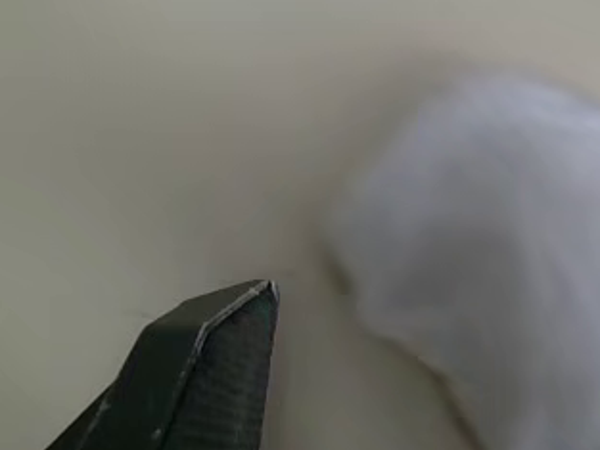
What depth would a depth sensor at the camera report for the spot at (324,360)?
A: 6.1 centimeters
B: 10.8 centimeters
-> B
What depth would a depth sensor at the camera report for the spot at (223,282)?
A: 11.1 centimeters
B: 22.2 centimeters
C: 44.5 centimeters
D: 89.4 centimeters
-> A
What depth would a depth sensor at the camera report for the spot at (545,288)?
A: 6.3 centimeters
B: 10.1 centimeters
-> B
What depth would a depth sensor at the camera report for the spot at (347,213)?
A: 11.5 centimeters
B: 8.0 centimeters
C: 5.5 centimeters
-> A
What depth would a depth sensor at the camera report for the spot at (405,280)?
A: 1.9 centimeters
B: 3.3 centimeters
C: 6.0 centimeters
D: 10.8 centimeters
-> D
